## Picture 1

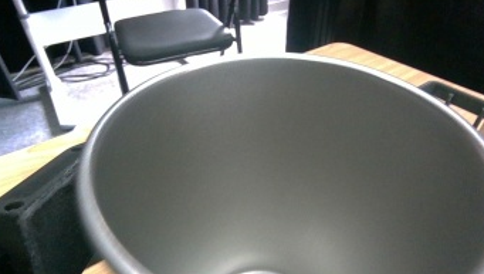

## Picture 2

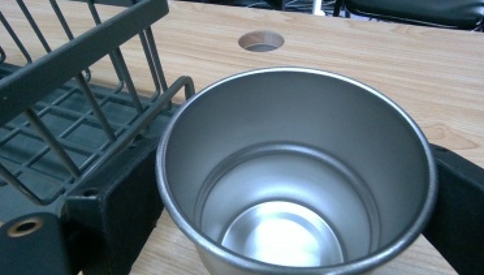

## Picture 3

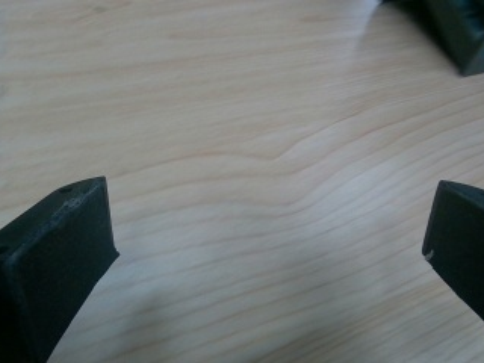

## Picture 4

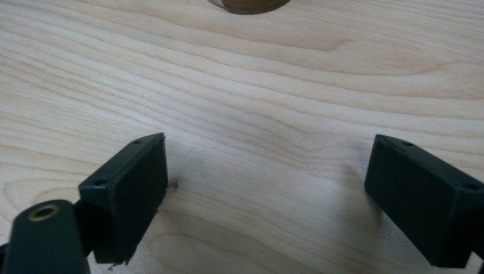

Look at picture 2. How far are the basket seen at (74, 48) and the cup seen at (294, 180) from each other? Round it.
10 centimetres.
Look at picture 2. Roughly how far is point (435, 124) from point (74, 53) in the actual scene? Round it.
22 centimetres.
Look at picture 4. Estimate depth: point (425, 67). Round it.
13 centimetres.
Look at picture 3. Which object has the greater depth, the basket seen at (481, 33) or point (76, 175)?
The basket seen at (481, 33).
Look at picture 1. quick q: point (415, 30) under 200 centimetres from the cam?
Yes.
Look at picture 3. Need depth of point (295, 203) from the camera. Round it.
14 centimetres.
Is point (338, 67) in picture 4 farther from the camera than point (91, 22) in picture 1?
No.
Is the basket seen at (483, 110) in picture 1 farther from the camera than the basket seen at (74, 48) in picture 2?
Yes.
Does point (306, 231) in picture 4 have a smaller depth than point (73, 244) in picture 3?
No.
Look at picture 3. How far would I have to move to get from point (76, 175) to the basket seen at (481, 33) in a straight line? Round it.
23 centimetres.
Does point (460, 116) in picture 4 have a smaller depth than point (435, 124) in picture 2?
Yes.
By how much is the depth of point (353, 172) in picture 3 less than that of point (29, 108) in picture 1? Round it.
134 centimetres.
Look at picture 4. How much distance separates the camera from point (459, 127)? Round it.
11 centimetres.
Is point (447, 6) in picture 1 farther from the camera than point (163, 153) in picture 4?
Yes.
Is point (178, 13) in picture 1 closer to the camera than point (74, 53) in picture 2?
No.
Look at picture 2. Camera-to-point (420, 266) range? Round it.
13 centimetres.
